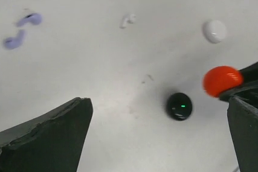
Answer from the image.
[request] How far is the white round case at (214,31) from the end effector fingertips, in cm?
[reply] Measured at the fingertips, my distance to the white round case at (214,31) is 38 cm.
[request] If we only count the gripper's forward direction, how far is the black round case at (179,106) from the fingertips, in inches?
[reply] In the gripper's forward direction, the gap from the tips to the black round case at (179,106) measures 5 in.
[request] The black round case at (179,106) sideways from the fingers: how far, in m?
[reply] Centering the tool tip on the black round case at (179,106) calls for a sideways translation of 0.04 m right.
